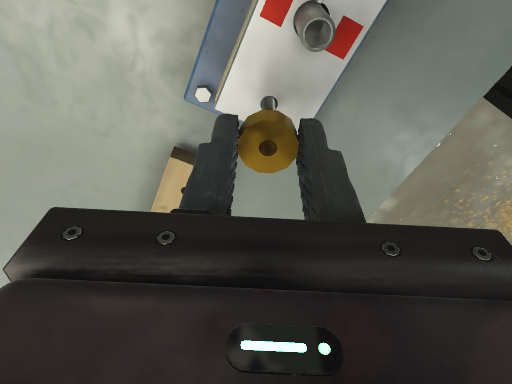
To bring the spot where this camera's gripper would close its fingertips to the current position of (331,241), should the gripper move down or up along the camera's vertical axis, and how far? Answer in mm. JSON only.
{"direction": "down", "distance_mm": 40}

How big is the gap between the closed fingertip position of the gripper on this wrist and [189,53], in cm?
12.7

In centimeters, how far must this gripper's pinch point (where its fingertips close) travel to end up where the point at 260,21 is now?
5.8

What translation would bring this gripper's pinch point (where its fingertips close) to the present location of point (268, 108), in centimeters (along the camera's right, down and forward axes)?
(0.1, -1.7, 1.6)

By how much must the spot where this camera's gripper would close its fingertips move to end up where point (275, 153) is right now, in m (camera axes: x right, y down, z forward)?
(0.003, 0.010, -0.008)

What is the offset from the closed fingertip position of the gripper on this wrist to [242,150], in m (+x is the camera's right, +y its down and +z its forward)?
(-0.012, 0.009, -0.009)

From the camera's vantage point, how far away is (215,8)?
8.25 inches

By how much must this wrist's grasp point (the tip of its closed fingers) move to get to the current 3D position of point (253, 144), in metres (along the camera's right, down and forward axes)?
(-0.007, 0.007, -0.011)

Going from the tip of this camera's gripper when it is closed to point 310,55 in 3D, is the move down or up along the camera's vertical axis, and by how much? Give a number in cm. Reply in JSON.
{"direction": "up", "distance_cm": 4.5}

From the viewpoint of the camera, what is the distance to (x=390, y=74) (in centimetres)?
25.2

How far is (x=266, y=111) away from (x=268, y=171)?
2.9 centimetres

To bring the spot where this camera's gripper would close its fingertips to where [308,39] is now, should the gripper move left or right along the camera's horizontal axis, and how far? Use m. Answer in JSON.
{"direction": "right", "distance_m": 0.019}

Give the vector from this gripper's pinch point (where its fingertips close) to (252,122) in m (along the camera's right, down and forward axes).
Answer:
(-0.007, -0.003, -0.015)

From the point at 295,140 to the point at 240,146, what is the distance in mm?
26

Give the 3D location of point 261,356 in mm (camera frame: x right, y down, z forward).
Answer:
(1, 26, 52)

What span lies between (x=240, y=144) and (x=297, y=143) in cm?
2.6

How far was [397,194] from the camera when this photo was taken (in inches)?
53.86

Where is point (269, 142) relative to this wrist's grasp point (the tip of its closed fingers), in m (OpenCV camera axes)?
(0.001, 0.004, 0.003)

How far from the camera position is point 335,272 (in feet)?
0.22

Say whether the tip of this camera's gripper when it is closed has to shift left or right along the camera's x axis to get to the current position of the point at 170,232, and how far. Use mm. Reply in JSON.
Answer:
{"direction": "left", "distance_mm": 25}
